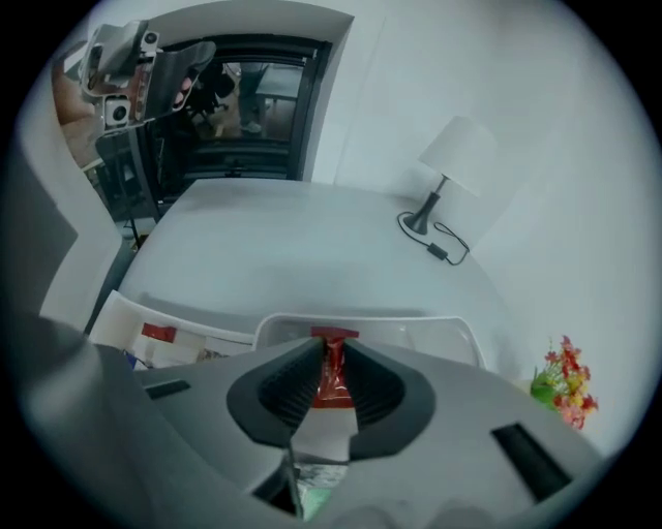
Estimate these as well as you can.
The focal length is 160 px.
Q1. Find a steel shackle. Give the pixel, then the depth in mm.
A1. I can't see the steel shackle here.

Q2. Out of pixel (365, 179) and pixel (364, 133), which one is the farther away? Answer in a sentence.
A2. Pixel (365, 179) is the farther one.

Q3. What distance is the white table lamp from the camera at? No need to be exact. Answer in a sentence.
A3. It's about 288 mm away.

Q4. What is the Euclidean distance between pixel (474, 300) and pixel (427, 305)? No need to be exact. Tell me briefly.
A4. About 197 mm.

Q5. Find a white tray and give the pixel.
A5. (445, 329)

